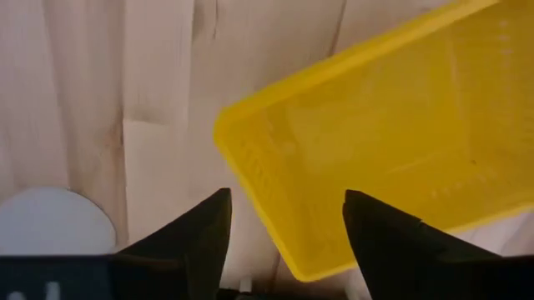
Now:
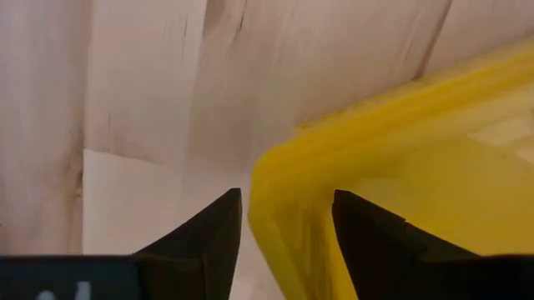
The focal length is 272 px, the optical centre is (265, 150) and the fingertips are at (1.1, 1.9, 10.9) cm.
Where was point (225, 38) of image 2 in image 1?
[206, 42]
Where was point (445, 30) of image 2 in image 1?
[342, 27]
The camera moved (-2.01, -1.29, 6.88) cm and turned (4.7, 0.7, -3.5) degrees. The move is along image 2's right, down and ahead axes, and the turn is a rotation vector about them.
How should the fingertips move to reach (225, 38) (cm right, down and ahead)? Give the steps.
Match in image 1: (206, 42)
Lens distortion: small
With the camera's turn undone = (206, 42) rotated by (-4.7, -0.7, 3.5) degrees = (210, 63)
Shift in y = 63 - 38 = 25 px
Pixels from centre = 63 - 150 = -87 px
Depth = (focal length · move down - pixels from centre · move ahead) / shift = (272 · (-1.29) - (-87) · 6.88) / 25 = (-350.88 - (-598.56)) / 25 = 247.68 / 25 = 9.9 cm
Right of the camera = (x - centre x) · depth / focal length = (225 - 265) · 9.9 / 272 = -1.5 cm
Down from the camera = (y - centre y) · depth / focal length = (38 - 150) · 9.9 / 272 = -4.1 cm
From the fingertips = (right, down, depth) - fingertips = (-1.5, -4.1, 9.9) - (1.1, 1.9, 10.9) = (-2.6, -6.0, -1.0) cm
Between the fingers? no
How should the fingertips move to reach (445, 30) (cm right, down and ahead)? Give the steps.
Match in image 1: (342, 27)
Lens distortion: small
With the camera's turn undone = (342, 27) rotated by (-4.7, -0.7, 3.5) degrees = (342, 58)
Shift in x = 342 - 445 = -103 px
Pixels from centre = 342 - 265 = 77 px
Depth = (focal length · move right - pixels from centre · move ahead) / shift = (272 · (-2.01) - 77 · 6.88) / (-103) = (-546.72 - 529.76) / (-103) = -1076.48 / (-103) = 10.5 cm
Right of the camera ≈ 7.1 cm
Down from the camera ≈ -4.7 cm
From the fingertips = (right, down, depth) - fingertips = (7.1, -4.7, 10.5) - (1.1, 1.9, 10.9) = (6.0, -6.6, -0.4) cm
Between the fingers? no
